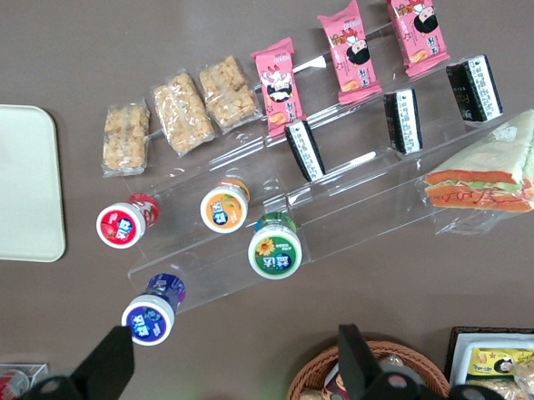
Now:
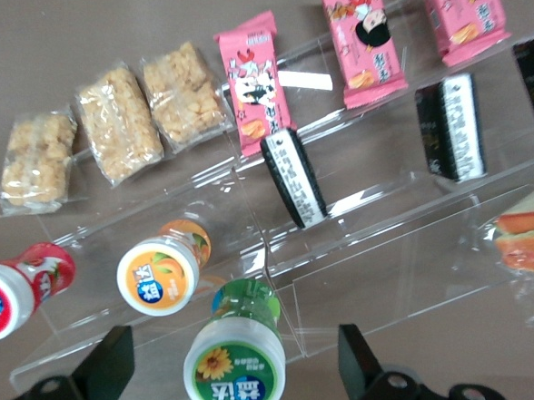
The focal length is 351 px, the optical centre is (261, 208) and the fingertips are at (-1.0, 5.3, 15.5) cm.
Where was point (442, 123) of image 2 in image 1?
[396, 118]
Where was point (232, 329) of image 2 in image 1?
[274, 229]
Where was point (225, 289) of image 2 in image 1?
[264, 217]
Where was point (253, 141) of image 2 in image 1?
[277, 126]
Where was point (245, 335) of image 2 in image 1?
[281, 232]
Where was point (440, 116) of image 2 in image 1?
[394, 114]
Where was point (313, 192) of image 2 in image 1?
[317, 160]
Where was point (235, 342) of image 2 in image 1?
[276, 235]
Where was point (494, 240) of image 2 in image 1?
[424, 189]
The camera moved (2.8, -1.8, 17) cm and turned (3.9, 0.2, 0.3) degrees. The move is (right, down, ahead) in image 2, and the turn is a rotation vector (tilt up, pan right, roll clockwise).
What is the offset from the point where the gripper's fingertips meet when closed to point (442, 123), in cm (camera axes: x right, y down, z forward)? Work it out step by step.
Match in image 1: (396, 118)
Lens distortion: small
With the camera's turn undone = (396, 118) rotated by (-3.9, -0.2, -0.3) degrees = (392, 142)
Disparity in x = 392 - 442 = -50 px
Pixels from centre = 392 - 261 = 131 px
Depth = (focal length * move right - pixels from centre * move ahead) / disparity = (351 * 2.8 - 131 * 17) / (-50) = (982.8 - 2227) / (-50) = -1244.2 / (-50) = 24.9 cm
Right of the camera ~ 13.0 cm
Down from the camera ~ -6.1 cm
From the fingertips = (right, down, depth) - fingertips = (13.0, -6.1, 24.9) - (-1.0, 5.3, 15.5) = (14.0, -11.4, 9.4) cm
Between the fingers? no
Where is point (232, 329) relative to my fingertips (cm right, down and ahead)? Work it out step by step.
Match in image 1: (274, 229)
Lens distortion: small
With the camera's turn undone = (274, 229) rotated by (-3.9, -0.2, -0.3) degrees = (273, 253)
Disparity in y = 253 - 329 = -76 px
Pixels from centre = 253 - 208 = 45 px
Depth = (focal length * move down - pixels from centre * move ahead) / disparity = (351 * (-1.8) - 45 * 17) / (-76) = (-631.8 - 765) / (-76) = -1396.8 / (-76) = 18.4 cm
Right of the camera = (x - centre x) * depth / focal length = (232 - 261) * 18.4 / 351 = -1.5 cm
Down from the camera = (y - centre y) * depth / focal length = (329 - 208) * 18.4 / 351 = 6.3 cm
From the fingertips = (right, down, depth) - fingertips = (-1.5, 6.3, 18.4) - (-1.0, 5.3, 15.5) = (-0.5, 1.0, 2.9) cm
Between the fingers? no
